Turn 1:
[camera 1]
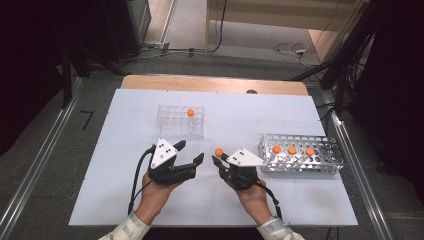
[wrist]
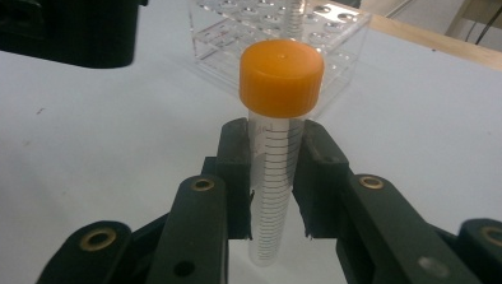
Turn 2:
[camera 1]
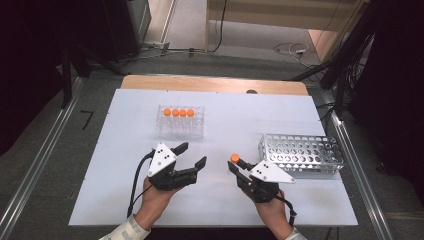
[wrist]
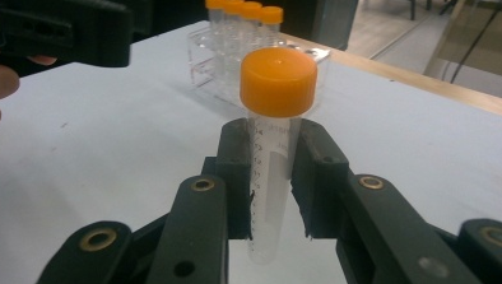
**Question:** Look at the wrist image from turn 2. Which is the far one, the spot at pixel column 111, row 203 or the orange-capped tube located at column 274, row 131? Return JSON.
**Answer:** {"value": "spot at pixel column 111, row 203"}

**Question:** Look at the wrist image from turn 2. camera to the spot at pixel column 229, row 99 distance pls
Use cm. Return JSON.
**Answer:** {"value_cm": 35}

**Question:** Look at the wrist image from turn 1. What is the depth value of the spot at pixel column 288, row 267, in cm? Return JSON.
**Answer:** {"value_cm": 17}

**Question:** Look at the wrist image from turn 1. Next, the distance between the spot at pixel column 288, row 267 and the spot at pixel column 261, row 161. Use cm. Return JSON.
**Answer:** {"value_cm": 11}

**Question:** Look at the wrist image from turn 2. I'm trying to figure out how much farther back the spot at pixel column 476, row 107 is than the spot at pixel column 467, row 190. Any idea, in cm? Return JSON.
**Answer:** {"value_cm": 11}

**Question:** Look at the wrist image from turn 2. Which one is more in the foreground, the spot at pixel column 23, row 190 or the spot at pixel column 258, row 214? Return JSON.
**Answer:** {"value": "spot at pixel column 258, row 214"}

